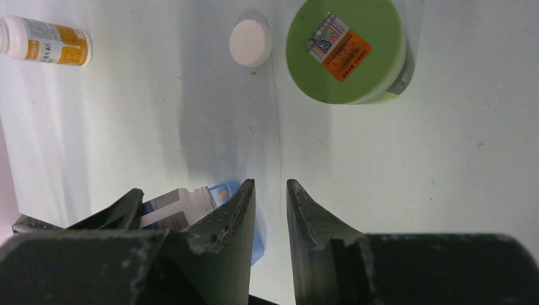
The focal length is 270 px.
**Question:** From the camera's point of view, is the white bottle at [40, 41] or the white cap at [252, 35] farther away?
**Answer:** The white bottle

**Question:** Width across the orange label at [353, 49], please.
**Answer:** 1.2 cm

